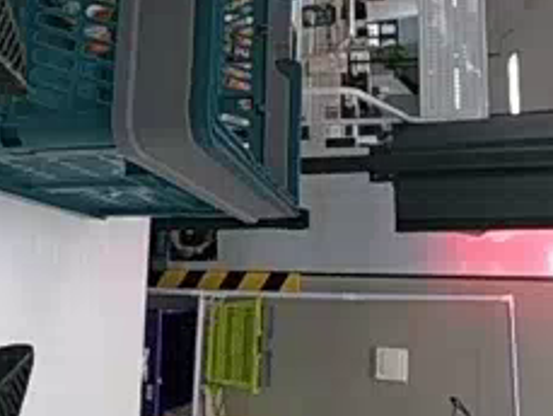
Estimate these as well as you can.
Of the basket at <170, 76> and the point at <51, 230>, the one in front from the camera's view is the basket at <170, 76>.
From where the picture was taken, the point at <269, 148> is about 0.582 metres away.
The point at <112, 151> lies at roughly 0.311 metres from the camera.
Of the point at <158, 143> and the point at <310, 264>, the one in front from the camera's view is the point at <158, 143>.
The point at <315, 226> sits 2.296 metres from the camera.
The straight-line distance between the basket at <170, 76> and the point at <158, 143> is 0.038 metres.
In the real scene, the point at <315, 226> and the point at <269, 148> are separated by 1.728 metres, point to point.
